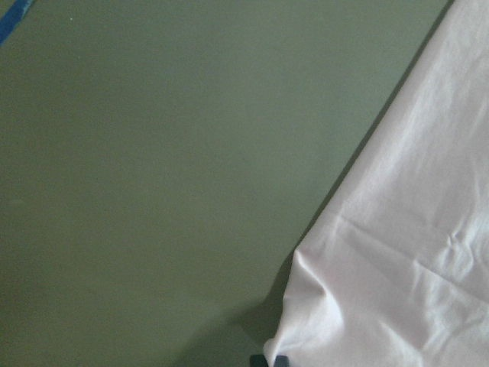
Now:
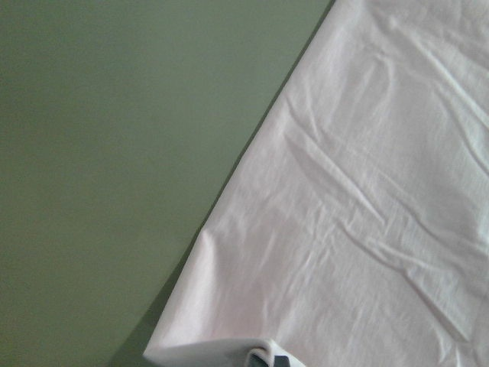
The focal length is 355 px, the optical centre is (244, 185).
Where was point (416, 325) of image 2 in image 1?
out of view
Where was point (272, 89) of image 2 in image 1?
[402, 72]
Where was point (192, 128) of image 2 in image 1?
[301, 115]
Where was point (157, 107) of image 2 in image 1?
[261, 88]
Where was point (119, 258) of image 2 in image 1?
[206, 265]
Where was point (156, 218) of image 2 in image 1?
[252, 220]
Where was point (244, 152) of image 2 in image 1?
[364, 147]
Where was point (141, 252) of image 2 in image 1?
[232, 260]
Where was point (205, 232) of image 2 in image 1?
[310, 243]
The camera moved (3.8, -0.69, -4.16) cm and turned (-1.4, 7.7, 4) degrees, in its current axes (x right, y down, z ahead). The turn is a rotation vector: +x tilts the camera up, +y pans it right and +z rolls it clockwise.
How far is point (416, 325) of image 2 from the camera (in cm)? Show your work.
Same point in image 1: out of view, so can't triangulate
Depth by eye ≈ 25.9 cm
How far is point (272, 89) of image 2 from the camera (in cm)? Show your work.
Same point in image 1: (402, 72)
Lens distortion: small
Corrected for the turn = (402, 72) rotated by (1.4, -7.7, -4) degrees = (341, 59)
Parallax in x = 341 − 272 = 69 px
Pixels from centre = 341 − 244 = 97 px
Depth = (focal length × move right − pixels from centre × move ahead) / parallax = (355 × 3.8 − 97 × (-4.16)) / 69 = (1349 − (-403.52)) / 69 = 1752.52 / 69 = 25.4 cm
